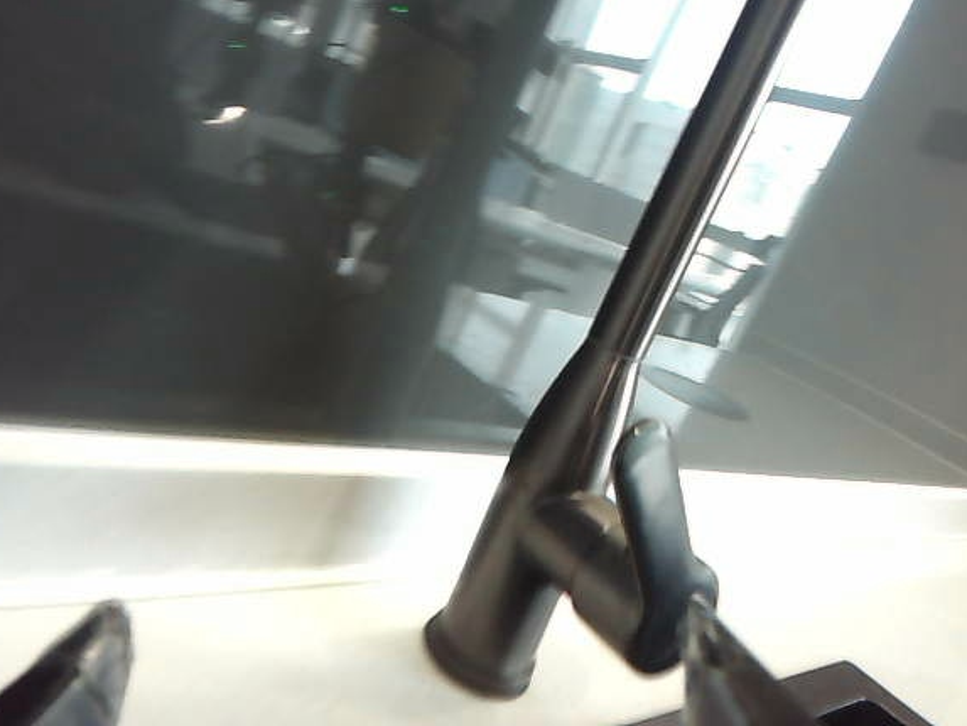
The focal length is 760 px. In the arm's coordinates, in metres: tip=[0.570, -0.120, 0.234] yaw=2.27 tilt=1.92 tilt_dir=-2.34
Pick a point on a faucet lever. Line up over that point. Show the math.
Faucet lever: pixel (657, 558)
Where the gripper would land: below the image
Offset right in the image ≈ 0.078 m
Offset up in the image ≈ 0.134 m
Image right, in the arm's axes = (cos(yaw), sin(yaw)) = (cos(2.27), sin(2.27)) = (-0.644, 0.765)
Image up, in the arm's axes = (-sin(yaw), cos(yaw)) = (-0.765, -0.644)
Move = offset right × image right + offset up × image up = 0.078 × (-0.644, 0.765) + 0.134 × (-0.765, -0.644) = (-0.153, -0.027) m
Target = tip + move = (0.570, -0.120) + (-0.153, -0.027) = (0.417, -0.147) m
Distance to move = √((-0.153)² + (-0.027)²) = 0.155 m
Lined up to begin with (within 0.02 m)? 0.155 ≥ 0.02, so no
